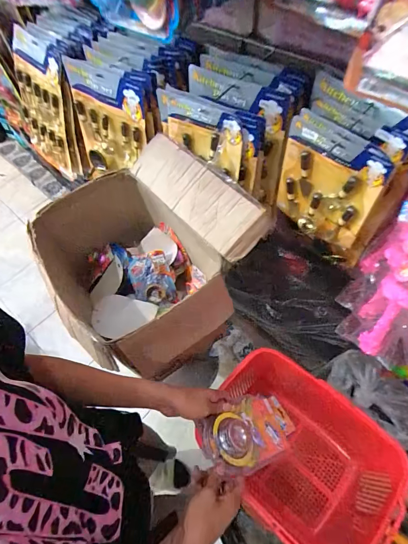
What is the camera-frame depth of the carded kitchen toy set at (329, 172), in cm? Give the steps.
Edges: (289, 128), (389, 181)
Real size across the view ≈ 24.8 cm
Size in the image = √((389 - 289)² + (181 - 128)²) = 113 px
Focal length ≈ 310 px
Distance = focal length · real size / size in the image = 310 · 24.8 / 113 = 68.0 cm
